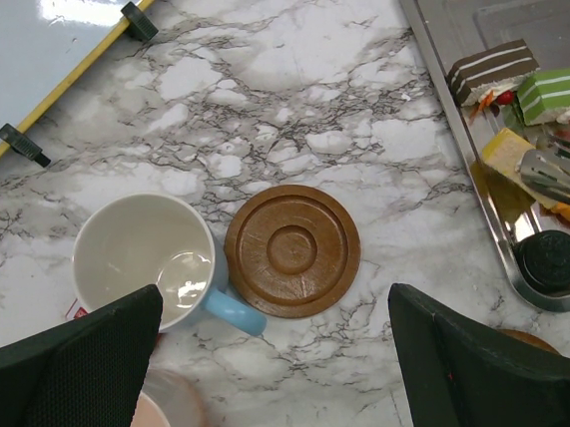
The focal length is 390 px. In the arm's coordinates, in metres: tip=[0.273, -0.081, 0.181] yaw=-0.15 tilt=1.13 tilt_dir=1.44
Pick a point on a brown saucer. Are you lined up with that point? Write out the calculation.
Brown saucer: pixel (291, 246)
Spot straight below the gripper: (289, 320)
Offset right in the picture ≈ 0.003 m
Offset up in the picture ≈ 0.059 m
Picture right, in the arm's axes = (cos(yaw), sin(yaw)) = (cos(-0.15), sin(-0.15)) = (0.989, -0.149)
Picture up, in the arm's axes = (-sin(yaw), cos(yaw)) = (0.149, 0.989)
Move = offset right × picture right + offset up × picture up = 0.003 × (0.989, -0.149) + 0.059 × (0.149, 0.989) = (0.012, 0.058) m
New position = tip + move = (0.273, -0.081) + (0.012, 0.058) = (0.285, -0.023) m
Length of the move = √(0.012² + 0.058²) = 0.059 m
Lined up (within 0.02 m)? 0.059 ≥ 0.02, so no
